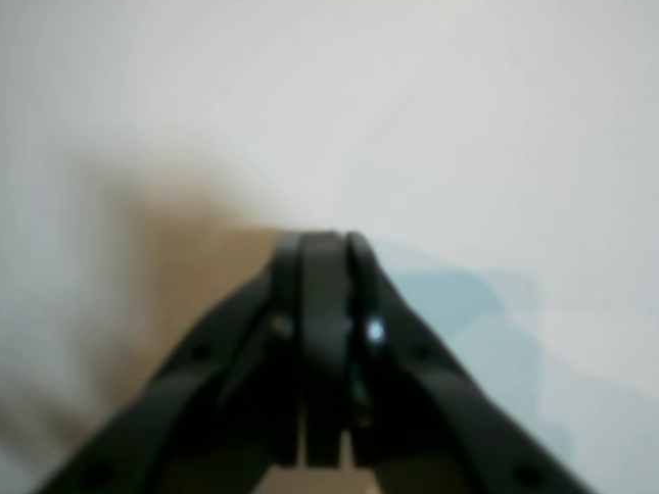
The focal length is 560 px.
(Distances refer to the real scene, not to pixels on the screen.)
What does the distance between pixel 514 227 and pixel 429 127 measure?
0.088 ft

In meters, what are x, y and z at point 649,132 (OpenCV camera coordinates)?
(0.054, -0.019, 0.097)

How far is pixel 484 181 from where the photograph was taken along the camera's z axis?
0.113 m

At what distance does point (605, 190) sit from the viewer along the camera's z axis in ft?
0.333

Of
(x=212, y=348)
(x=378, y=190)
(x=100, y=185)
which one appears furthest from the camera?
(x=100, y=185)

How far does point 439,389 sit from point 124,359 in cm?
14.0

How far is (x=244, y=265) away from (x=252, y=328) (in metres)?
0.058

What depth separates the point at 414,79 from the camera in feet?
0.384

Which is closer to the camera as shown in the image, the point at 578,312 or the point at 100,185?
the point at 578,312

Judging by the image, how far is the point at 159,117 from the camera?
0.158 metres

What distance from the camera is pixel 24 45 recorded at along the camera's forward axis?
188 mm

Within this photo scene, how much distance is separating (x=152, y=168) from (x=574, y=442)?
13.0 cm

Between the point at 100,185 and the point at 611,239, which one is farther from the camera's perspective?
the point at 100,185

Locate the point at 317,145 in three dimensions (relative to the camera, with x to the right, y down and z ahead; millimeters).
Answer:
(-3, -23, 132)

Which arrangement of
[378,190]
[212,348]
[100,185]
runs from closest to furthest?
[212,348], [378,190], [100,185]

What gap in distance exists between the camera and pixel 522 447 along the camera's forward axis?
6.7cm

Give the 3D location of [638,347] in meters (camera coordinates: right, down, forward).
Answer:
(0.056, 0.018, 0.100)

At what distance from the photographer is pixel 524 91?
106mm

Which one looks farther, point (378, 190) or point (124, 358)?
point (124, 358)

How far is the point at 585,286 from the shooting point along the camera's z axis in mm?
105

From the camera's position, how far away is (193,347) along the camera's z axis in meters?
0.087

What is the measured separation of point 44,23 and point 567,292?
6.85 inches

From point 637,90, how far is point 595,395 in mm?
55
